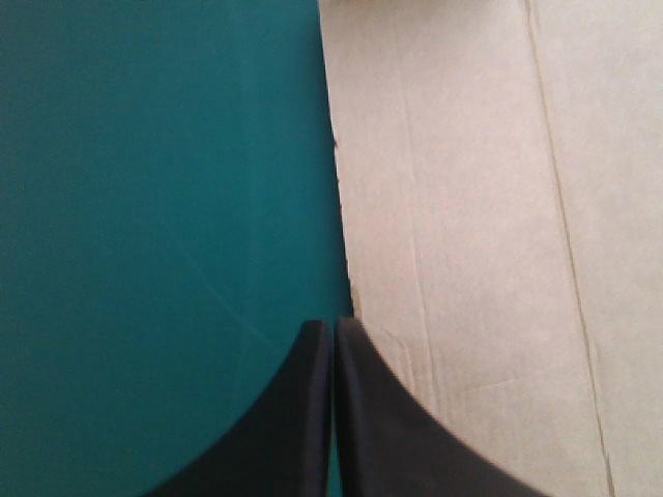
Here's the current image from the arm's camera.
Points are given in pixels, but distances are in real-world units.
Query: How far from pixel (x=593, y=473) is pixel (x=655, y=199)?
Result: It's about 123 mm.
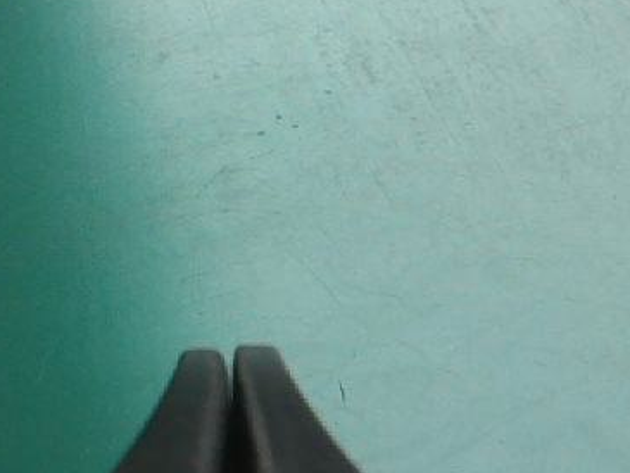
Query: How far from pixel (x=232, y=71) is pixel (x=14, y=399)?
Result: It's about 189 mm.
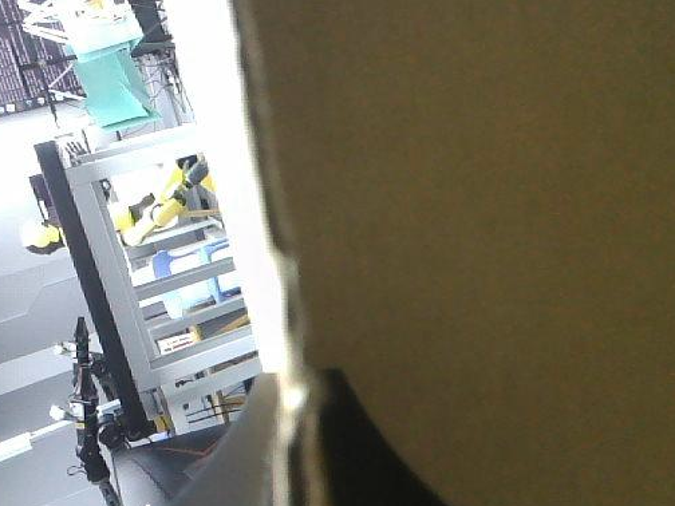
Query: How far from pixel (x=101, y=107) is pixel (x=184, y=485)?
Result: It's about 2101 mm.
